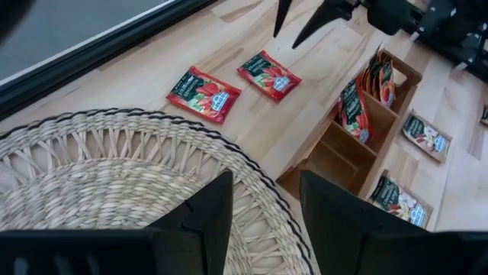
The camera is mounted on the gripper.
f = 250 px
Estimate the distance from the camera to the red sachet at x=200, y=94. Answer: 0.309 m
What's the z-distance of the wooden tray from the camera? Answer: 0.307 m
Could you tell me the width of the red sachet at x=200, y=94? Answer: 0.074 m
